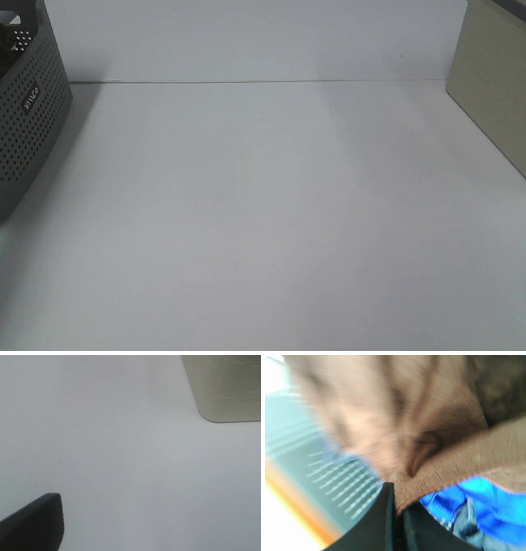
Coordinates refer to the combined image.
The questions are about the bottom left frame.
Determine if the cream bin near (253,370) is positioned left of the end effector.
No.
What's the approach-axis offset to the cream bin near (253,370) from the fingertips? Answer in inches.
12.2 inches.
